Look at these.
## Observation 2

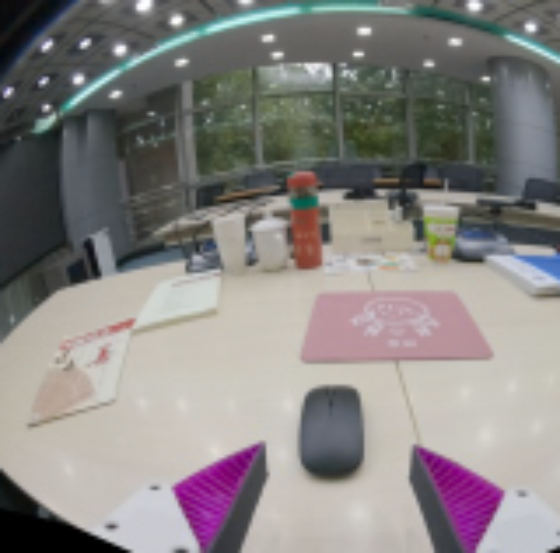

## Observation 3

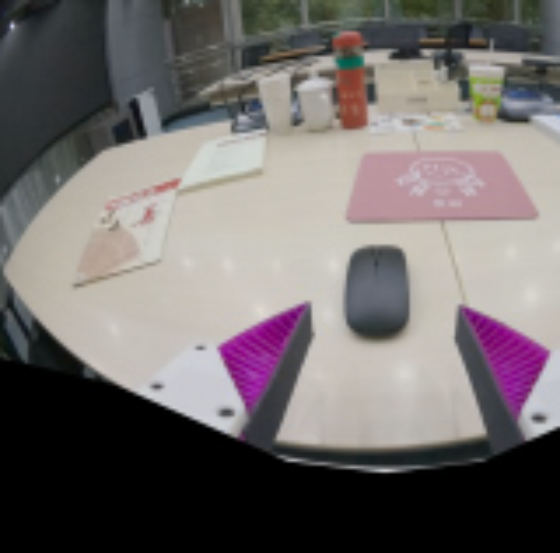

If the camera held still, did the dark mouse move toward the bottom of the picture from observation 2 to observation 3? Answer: no
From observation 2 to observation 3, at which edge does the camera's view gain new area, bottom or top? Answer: bottom
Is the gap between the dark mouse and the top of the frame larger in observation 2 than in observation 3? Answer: yes
